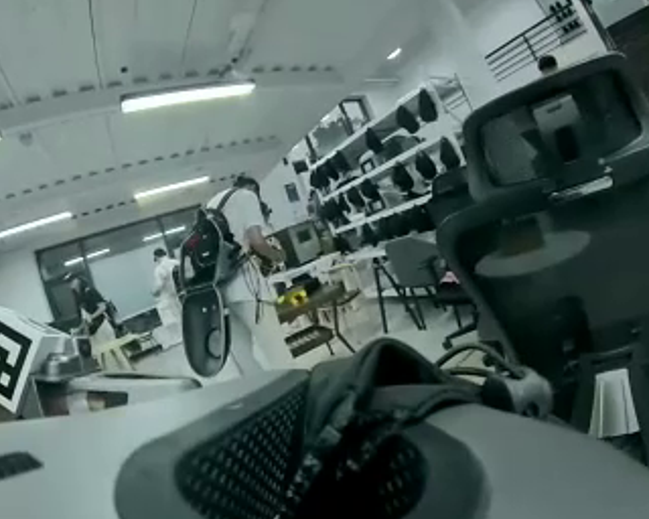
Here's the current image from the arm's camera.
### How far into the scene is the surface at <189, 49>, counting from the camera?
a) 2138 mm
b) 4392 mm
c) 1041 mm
a

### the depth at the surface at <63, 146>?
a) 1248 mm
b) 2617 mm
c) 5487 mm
b

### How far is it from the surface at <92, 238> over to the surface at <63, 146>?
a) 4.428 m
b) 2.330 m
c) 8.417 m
b

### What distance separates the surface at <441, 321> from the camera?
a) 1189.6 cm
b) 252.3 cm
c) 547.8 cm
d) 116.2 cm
b

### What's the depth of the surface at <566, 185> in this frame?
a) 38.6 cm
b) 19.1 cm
a

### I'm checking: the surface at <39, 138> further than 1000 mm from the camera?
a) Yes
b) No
a

